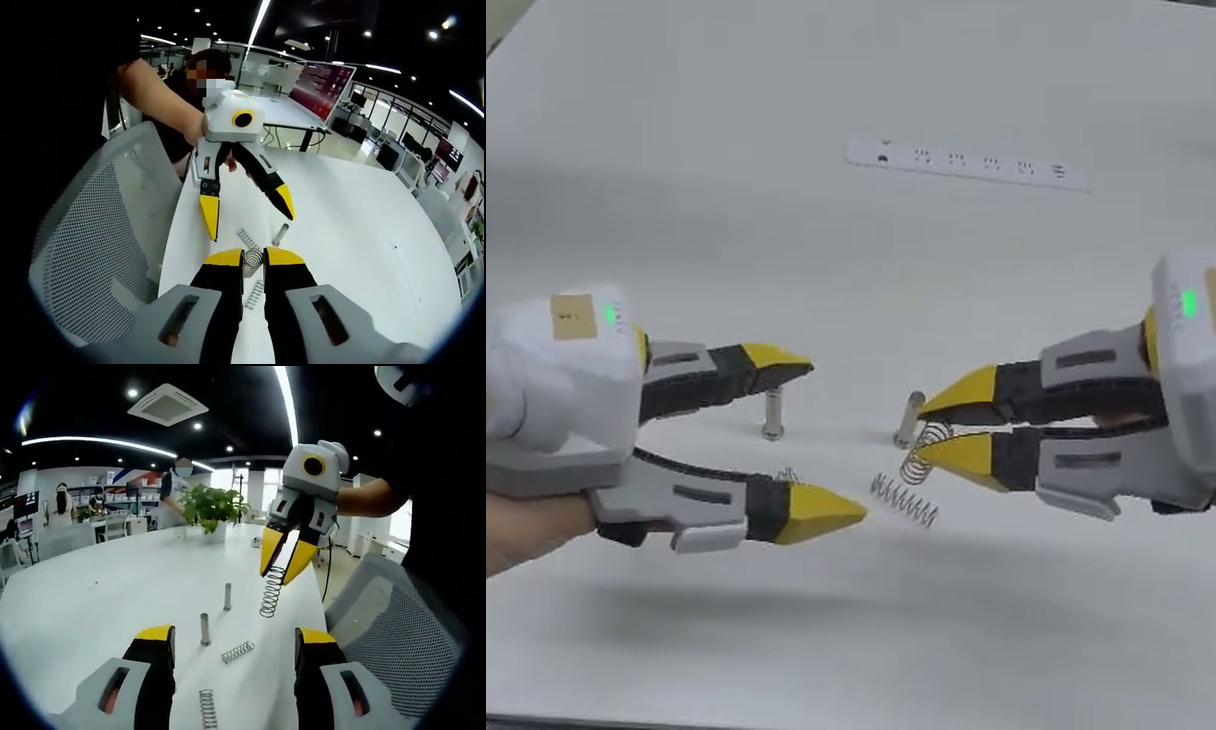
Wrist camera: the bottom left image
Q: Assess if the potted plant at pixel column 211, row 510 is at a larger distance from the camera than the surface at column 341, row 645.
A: yep
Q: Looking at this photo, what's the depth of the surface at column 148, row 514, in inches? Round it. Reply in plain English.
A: Looking through the camera, the surface at column 148, row 514 is about 162 inches away.
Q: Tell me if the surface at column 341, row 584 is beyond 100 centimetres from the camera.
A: yep
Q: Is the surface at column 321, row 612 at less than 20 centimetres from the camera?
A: nope
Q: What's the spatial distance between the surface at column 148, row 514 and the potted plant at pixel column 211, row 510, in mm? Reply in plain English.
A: Going straight from the surface at column 148, row 514 to the potted plant at pixel column 211, row 510 covers 4264 millimetres.
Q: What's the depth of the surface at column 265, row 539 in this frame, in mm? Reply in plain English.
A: Seen from the camera, the surface at column 265, row 539 lies at a depth of 156 millimetres.
